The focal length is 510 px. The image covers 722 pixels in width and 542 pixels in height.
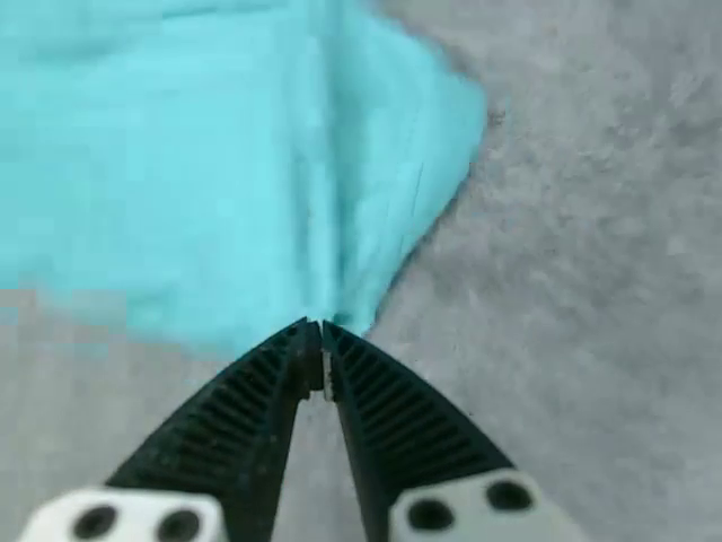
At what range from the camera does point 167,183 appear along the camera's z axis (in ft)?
0.533

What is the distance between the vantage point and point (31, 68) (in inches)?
5.90

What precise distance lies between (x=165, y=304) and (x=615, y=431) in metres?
0.188

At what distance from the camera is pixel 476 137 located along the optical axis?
16.9 cm

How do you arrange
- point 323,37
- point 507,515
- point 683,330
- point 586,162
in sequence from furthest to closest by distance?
point 683,330 > point 586,162 > point 323,37 > point 507,515

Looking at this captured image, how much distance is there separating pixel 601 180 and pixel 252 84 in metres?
0.124

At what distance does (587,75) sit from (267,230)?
117 millimetres

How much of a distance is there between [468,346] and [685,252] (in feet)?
0.296

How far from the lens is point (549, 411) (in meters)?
0.207

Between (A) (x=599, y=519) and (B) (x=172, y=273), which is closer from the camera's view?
(B) (x=172, y=273)

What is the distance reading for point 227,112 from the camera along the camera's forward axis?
0.159 meters

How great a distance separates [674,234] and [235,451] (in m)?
0.181

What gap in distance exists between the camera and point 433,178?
17.0 cm

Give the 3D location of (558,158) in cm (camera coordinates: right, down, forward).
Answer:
(7.0, -3.6, 17.8)

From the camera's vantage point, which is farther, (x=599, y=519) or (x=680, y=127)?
(x=599, y=519)

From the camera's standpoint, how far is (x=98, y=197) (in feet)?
0.531

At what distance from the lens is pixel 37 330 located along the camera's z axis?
0.575 ft

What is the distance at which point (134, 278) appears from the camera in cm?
17.0

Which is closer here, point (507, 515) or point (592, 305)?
point (507, 515)

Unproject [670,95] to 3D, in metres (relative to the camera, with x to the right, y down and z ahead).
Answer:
(0.109, -0.058, 0.177)

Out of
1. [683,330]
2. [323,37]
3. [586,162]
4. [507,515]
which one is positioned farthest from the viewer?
[683,330]

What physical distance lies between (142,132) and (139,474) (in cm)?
11.0

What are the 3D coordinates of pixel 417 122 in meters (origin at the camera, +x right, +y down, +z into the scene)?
(0.020, -0.046, 0.166)
